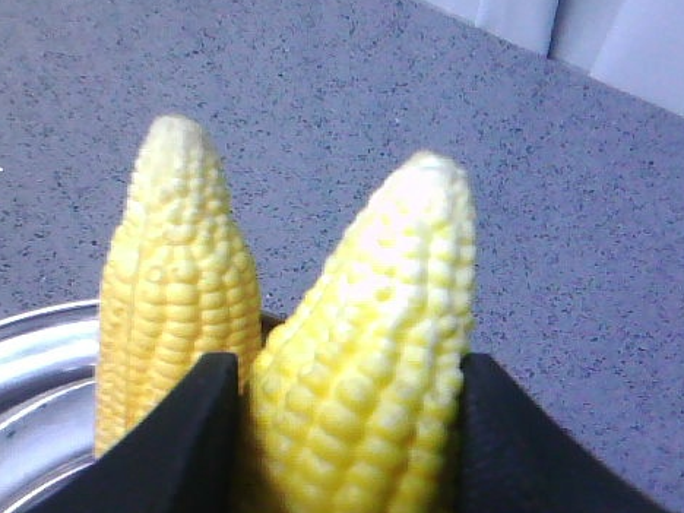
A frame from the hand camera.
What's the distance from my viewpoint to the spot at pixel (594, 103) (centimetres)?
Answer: 47.0
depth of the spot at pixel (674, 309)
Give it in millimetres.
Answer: 392
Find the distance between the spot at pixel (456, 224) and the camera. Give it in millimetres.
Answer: 116
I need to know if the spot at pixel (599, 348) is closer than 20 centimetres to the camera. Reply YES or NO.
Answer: NO
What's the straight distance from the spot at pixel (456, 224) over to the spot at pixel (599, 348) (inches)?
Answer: 11.5
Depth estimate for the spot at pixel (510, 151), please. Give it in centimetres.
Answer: 45.1
